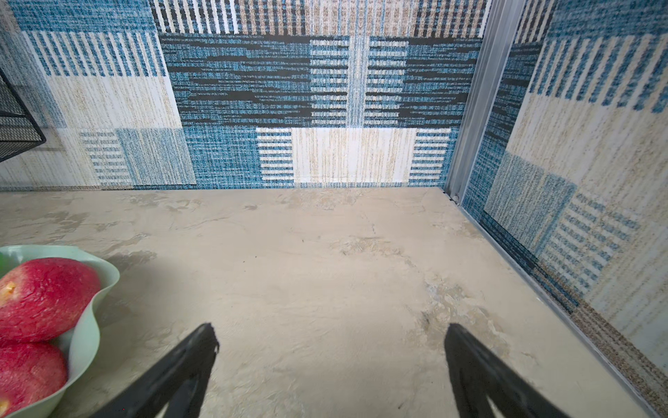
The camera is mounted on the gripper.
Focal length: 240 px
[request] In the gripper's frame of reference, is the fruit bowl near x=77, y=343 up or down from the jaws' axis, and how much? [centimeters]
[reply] Go 7.2 centimeters down.
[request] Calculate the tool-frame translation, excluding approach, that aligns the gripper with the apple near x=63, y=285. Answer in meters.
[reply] It's 0.195 meters to the left and 0.039 meters down.
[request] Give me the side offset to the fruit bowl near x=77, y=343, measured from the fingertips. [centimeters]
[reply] My estimate is 18.2 centimeters to the left.
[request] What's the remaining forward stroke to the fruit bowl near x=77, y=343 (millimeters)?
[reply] 51 millimeters from the fingertips.
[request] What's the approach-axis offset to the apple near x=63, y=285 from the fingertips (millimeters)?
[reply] Around 71 millimeters forward.
